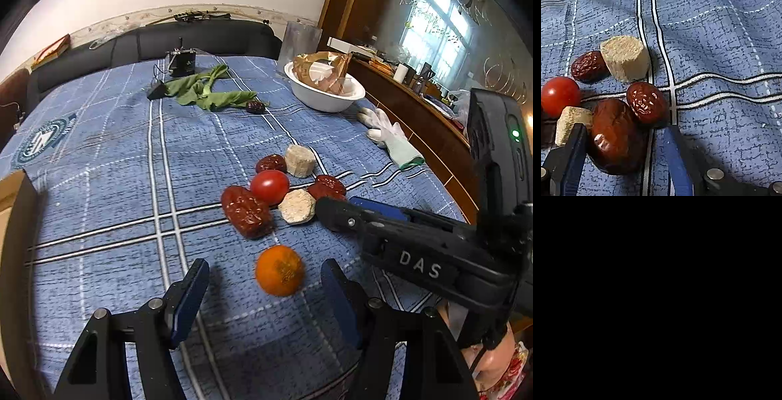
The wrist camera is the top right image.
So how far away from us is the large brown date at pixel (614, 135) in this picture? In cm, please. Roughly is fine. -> about 11 cm
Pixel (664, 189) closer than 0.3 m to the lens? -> yep
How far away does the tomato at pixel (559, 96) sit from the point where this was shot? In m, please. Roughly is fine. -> about 0.14 m
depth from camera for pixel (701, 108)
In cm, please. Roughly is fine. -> about 14 cm
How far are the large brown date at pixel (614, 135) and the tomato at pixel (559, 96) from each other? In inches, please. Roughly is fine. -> about 2 in
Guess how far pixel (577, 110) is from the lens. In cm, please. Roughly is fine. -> about 13 cm
